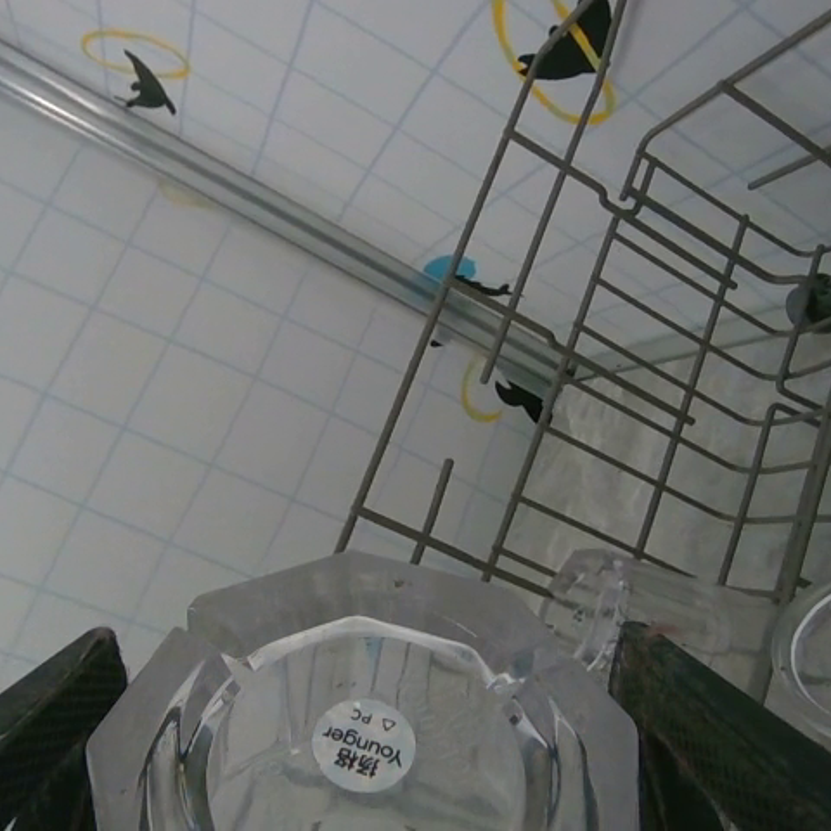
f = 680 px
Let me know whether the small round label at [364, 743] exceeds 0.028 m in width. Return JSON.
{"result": false}
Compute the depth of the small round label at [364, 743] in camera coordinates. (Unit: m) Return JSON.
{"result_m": 0.087}
